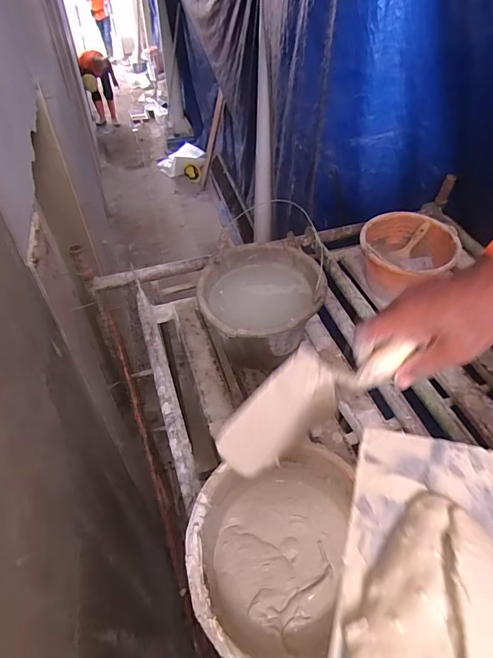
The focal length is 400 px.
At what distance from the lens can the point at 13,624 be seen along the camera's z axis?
0.39m

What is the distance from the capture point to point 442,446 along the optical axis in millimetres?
268

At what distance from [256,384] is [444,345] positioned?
600mm

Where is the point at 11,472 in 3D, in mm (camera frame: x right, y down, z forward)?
(-288, 175, 485)

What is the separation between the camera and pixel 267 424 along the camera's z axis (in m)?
0.41

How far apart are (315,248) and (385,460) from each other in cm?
105.3

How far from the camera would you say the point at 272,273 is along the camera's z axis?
949mm

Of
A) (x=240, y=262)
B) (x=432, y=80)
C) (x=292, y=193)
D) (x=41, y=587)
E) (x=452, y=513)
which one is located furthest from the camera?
(x=292, y=193)

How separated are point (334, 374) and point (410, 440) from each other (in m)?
0.14

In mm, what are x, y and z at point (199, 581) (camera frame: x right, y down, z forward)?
(-59, 316, 495)

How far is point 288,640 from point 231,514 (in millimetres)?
181

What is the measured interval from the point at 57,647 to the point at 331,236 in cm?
118.4

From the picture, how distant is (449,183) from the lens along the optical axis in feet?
4.20

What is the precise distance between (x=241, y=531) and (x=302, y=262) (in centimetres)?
57.3

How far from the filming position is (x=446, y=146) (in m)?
1.22

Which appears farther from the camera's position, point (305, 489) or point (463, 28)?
point (463, 28)

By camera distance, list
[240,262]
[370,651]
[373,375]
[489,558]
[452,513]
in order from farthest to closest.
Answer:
[240,262] > [373,375] > [452,513] > [489,558] > [370,651]

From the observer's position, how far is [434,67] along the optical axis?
1188 millimetres

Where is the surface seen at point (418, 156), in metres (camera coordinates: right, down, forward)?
(0.558, -0.560, 1.285)

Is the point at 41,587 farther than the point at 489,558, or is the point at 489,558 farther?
the point at 41,587

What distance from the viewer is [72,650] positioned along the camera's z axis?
0.53 metres

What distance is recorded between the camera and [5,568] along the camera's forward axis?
0.41 m

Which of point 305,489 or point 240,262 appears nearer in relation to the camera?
point 305,489
